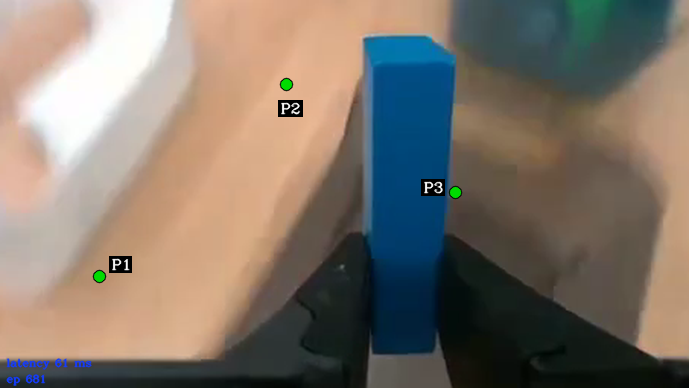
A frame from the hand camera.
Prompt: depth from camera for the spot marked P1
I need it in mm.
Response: 259 mm

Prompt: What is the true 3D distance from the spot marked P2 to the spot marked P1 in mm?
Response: 161 mm

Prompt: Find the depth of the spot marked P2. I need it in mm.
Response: 326 mm

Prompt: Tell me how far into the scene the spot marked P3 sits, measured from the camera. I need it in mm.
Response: 291 mm

